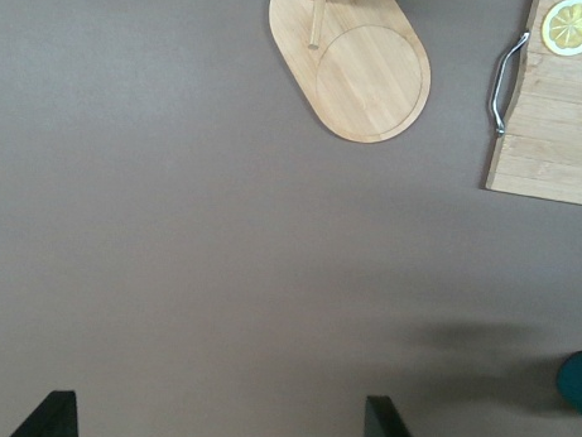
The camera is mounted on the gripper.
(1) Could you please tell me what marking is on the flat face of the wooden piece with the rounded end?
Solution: A circular groove
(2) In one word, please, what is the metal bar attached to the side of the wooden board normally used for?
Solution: Carrying
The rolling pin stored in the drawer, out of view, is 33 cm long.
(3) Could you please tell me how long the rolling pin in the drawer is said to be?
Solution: The rolling pin is 33 cm long.
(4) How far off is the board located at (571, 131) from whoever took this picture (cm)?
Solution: Roughly 58.1 centimetres
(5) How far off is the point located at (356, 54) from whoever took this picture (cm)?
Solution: Roughly 55.7 centimetres
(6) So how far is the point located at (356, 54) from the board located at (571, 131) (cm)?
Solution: Roughly 25.9 centimetres
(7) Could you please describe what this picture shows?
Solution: A plain grey surface is seen from above, with a rounded wooden piece at the top, a wooden board with a metal handle and a citrus slice at the upper right, part of a teal object at the right edge, and dark gripper tips along the bottom.
